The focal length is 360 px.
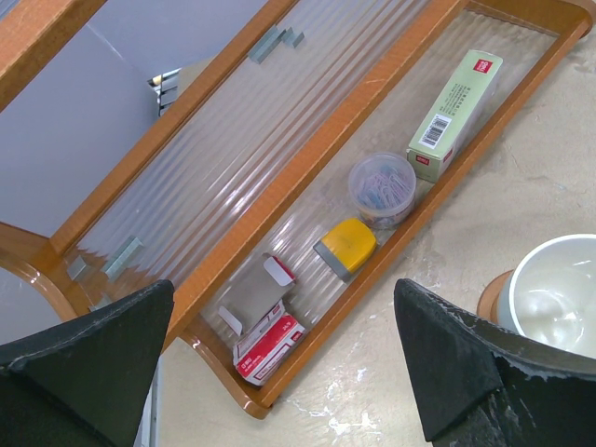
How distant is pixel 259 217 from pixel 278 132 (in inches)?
2.65

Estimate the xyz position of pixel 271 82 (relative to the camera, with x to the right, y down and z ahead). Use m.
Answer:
(-0.024, -0.109, 0.274)

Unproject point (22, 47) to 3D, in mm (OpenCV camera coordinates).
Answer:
(-100, -64, 128)

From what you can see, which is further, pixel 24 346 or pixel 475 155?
pixel 475 155

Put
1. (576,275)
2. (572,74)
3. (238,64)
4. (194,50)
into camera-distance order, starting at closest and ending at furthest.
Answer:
(576,275) → (238,64) → (572,74) → (194,50)

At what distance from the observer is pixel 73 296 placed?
0.245 metres

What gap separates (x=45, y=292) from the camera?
23.6 centimetres

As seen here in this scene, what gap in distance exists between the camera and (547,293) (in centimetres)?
28.9

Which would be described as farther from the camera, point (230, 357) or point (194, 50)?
point (194, 50)

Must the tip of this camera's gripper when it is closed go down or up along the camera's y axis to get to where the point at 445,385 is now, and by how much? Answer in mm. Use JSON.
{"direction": "down", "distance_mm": 18}

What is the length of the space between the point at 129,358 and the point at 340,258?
25.0 cm

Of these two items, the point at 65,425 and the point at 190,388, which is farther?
the point at 190,388

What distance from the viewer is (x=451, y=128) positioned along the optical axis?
0.317 metres

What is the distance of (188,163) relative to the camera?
0.273 m

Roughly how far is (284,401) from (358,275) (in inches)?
5.42

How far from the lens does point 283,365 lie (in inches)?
12.96

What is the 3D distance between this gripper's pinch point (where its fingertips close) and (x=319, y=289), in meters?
0.219

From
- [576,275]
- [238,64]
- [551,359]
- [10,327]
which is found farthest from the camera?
[10,327]

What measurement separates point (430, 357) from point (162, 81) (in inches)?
24.53

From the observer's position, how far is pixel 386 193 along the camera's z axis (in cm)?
32.4

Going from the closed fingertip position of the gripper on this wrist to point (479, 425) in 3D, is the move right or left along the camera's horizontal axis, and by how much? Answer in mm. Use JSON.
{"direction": "right", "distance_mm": 47}

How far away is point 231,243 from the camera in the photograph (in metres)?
0.229

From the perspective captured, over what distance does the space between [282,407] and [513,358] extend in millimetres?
310

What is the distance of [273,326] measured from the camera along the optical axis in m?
0.324

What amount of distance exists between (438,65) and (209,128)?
28.4 cm

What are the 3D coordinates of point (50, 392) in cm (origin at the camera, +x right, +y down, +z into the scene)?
(-5.2, 3.4, 7.4)

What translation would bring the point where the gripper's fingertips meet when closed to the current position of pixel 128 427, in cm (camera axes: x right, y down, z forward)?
(-4.5, 3.6, -4.0)
